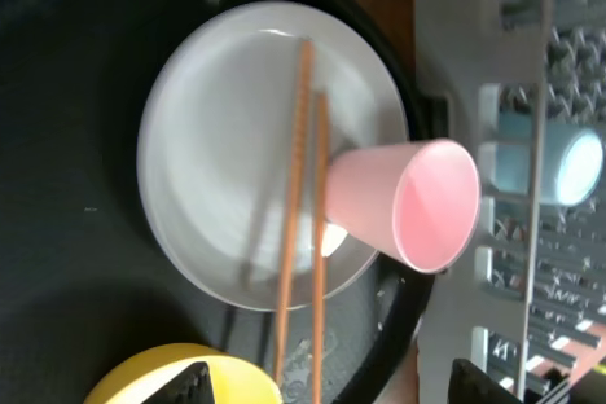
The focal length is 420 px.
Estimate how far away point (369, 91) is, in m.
0.296
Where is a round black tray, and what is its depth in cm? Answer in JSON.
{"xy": [55, 293], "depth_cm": 21.7}
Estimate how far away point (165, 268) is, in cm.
24.8
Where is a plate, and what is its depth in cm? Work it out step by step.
Location: (216, 127)
Endpoints: (166, 253), (347, 25)
Size in the image = √((347 − 166)² + (253 − 25)²) = 291 px
Real size ≈ 17.7 cm
Distance = focal length × real size / size in the image = 420 × 17.7 / 291 = 25.5 cm
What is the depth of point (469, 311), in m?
0.351
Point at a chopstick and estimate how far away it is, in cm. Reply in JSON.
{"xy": [323, 124], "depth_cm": 28.6}
